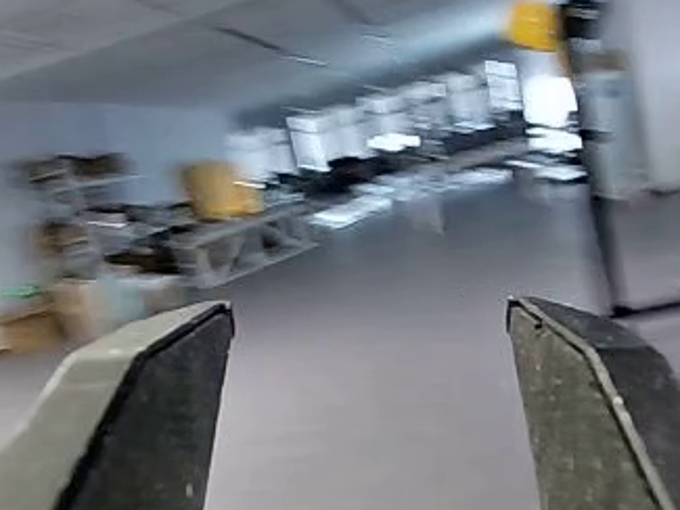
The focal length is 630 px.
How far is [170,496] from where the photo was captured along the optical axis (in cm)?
7.5

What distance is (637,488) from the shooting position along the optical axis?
5.7 cm

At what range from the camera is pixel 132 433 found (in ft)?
0.219

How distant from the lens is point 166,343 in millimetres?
77

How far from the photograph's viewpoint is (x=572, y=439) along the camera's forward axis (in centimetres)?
7.3

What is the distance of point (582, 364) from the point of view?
0.071 m

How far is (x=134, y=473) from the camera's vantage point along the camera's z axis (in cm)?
6.7

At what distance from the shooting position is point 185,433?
0.080 metres

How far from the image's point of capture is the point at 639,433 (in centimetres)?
6.0
